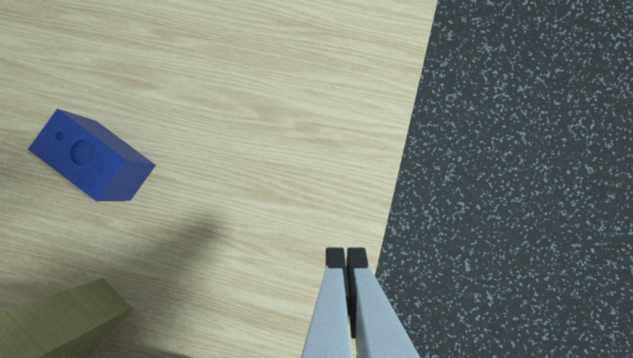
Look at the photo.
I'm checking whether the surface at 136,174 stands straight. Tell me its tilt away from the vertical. 0 degrees
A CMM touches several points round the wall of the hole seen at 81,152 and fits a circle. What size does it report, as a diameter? 0.019 m
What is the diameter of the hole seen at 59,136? 0.007 m
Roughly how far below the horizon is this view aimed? 86 degrees
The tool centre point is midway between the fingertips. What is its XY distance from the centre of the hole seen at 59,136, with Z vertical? 0.227 m
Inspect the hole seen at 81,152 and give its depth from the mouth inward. 0.004 m
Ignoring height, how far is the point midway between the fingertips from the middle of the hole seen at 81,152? 0.206 m
